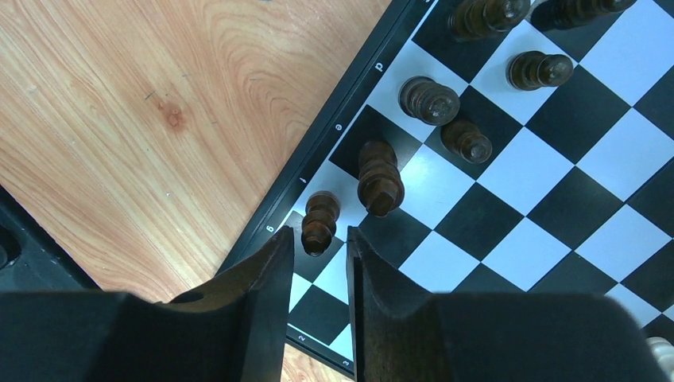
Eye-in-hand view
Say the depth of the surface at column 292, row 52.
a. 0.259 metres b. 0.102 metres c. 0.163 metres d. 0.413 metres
c
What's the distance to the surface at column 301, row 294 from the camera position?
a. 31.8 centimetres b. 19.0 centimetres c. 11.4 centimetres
b
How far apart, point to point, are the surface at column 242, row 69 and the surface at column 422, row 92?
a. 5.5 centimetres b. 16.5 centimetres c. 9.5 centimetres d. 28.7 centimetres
c
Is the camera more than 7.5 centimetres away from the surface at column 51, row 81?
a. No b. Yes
b
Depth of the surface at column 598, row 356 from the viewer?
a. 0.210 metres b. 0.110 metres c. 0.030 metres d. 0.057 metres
c
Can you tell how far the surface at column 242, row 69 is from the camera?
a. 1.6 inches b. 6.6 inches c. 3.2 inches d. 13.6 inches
b
